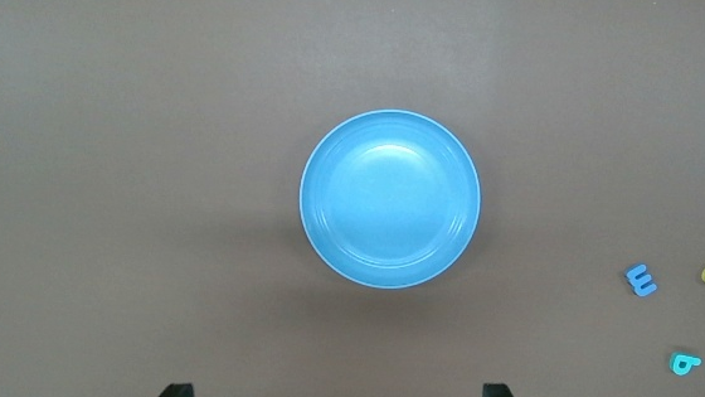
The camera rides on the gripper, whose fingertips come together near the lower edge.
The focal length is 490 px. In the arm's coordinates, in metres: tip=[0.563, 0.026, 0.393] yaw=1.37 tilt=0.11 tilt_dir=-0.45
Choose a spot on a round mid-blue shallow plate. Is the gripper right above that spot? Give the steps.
Round mid-blue shallow plate: at (389, 190)
Spot straight below the gripper: (370, 198)
Error right in the picture ≈ 0.022 m
Error up in the picture ≈ 0.009 m
Picture right, in the arm's axes = (cos(yaw), sin(yaw)) = (cos(1.37), sin(1.37)) = (0.199, 0.980)
Picture up, in the arm's axes = (-sin(yaw), cos(yaw)) = (-0.980, 0.199)
Move = error right * picture right + error up * picture up = 0.022 * (0.199, 0.980) + 0.009 * (-0.980, 0.199) = (-0.004, 0.023) m
Target = tip + move = (0.563, 0.026) + (-0.004, 0.023) = (0.559, 0.049) m
Length of the move = sqrt((-0.004)^2 + 0.023^2) = 0.023 m
Lined up (within 0.02 m)? 0.023 >= 0.02, so no
